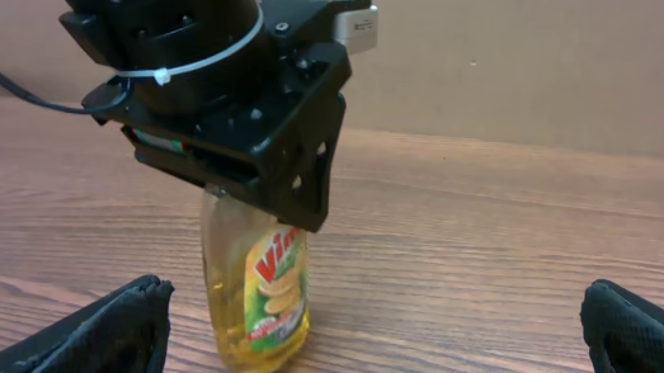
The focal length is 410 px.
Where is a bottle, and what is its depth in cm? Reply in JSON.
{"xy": [255, 249], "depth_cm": 20.0}
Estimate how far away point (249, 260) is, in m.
0.201
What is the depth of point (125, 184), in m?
0.477
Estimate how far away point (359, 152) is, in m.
0.571
